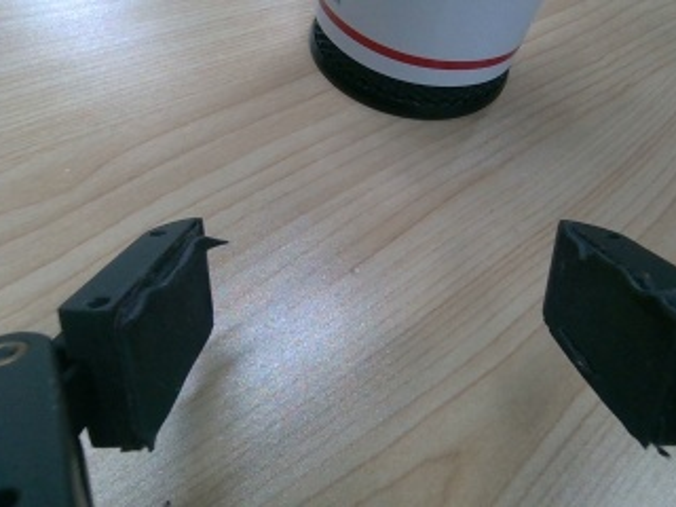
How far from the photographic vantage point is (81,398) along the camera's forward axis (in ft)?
0.22

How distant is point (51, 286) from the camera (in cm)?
12.4

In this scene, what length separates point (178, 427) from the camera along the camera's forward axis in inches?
4.29

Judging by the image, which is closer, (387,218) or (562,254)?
(562,254)

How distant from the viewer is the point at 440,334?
0.13 m

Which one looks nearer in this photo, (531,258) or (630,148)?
(531,258)

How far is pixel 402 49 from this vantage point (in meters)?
0.15

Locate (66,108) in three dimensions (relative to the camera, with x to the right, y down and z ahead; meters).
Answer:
(-0.091, -0.049, 0.156)

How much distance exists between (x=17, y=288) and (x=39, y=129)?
5.8cm

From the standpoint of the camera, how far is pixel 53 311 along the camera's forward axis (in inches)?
4.74

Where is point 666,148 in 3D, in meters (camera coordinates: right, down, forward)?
(0.131, -0.042, 0.177)

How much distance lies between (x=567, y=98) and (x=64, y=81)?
19.3cm

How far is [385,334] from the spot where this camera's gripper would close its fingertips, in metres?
0.03

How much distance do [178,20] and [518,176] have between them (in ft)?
0.48

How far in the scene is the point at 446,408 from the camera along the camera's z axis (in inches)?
4.60

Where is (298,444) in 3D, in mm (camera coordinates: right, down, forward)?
(-9, 46, 109)

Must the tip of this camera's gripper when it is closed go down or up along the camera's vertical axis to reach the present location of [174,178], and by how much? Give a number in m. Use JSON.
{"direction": "up", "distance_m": 0.026}

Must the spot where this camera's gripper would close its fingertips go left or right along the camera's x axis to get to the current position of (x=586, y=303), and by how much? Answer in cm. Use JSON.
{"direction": "right", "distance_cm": 3.5}

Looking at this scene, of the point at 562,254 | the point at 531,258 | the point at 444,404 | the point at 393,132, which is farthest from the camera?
the point at 393,132

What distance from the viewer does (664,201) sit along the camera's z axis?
16.2 cm

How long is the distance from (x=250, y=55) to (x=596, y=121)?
0.14 m

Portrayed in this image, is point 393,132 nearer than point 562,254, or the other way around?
point 562,254

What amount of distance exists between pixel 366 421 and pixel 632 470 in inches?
2.70

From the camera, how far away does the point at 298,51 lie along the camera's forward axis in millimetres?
185

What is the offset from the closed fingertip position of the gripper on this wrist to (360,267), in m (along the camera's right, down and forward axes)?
(-0.006, 0.002, 0.025)

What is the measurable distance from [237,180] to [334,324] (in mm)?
57

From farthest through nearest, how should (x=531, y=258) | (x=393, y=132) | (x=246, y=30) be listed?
(x=246, y=30), (x=393, y=132), (x=531, y=258)
